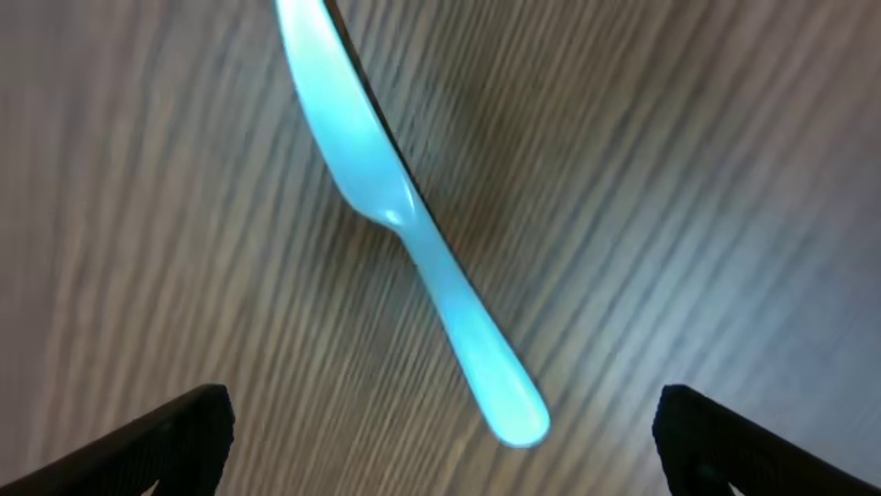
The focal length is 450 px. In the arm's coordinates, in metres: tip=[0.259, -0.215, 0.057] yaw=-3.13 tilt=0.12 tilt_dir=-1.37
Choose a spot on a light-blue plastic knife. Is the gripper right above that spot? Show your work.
Light-blue plastic knife: pixel (448, 296)
Spot straight below the gripper: (441, 287)
Gap right in the picture ~ 0.002 m
Gap up in the picture ~ -0.004 m
Picture right, in the arm's axes = (cos(yaw), sin(yaw)) = (cos(-3.13), sin(-3.13)) = (-1.000, -0.012)
Picture up, in the arm's axes = (-sin(yaw), cos(yaw)) = (0.012, -1.000)
Move = gap right * picture right + gap up * picture up = 0.002 * (-1.000, -0.012) + (-0.004) * (0.012, -1.000) = (-0.002, 0.004) m
New position = tip + move = (0.259, -0.215) + (-0.002, 0.004) = (0.257, -0.211) m
Distance to move = sqrt((-0.002)**2 + 0.004**2) = 0.004 m
Lined up (within 0.02 m)? 0.004 < 0.02, so yes
